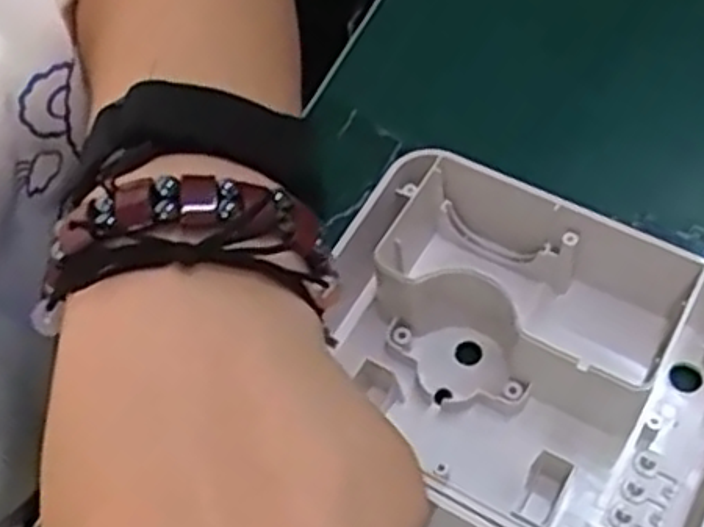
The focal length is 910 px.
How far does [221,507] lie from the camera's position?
17.2cm

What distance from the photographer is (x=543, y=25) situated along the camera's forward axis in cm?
86.8

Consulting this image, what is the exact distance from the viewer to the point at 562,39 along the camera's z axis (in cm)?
89.4

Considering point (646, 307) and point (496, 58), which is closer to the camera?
point (646, 307)

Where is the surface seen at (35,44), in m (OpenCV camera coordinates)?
(-0.086, -0.060, 0.251)

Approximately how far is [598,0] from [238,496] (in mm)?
734

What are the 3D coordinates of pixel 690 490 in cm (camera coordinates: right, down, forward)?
(9.8, 6.6, 26.2)

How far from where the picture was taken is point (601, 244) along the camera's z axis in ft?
0.921

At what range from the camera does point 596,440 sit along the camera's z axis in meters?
0.277

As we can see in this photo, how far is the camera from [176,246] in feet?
0.630

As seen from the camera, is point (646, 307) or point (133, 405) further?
point (646, 307)

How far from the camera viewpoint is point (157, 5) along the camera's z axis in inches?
11.01

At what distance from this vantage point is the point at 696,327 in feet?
0.939

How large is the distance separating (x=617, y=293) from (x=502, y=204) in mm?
49

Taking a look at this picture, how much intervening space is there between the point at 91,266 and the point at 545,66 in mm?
792

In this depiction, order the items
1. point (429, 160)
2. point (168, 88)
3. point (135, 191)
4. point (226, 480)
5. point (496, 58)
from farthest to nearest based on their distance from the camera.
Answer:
point (496, 58) > point (429, 160) > point (168, 88) > point (135, 191) > point (226, 480)

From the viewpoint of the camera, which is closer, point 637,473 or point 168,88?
point 168,88

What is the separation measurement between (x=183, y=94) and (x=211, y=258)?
0.050 m

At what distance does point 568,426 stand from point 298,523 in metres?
0.133

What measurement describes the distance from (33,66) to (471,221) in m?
0.143

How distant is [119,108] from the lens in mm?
218

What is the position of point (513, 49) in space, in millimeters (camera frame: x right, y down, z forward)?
(166, -219, 922)

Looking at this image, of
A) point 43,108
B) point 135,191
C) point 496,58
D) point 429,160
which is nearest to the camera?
point 135,191
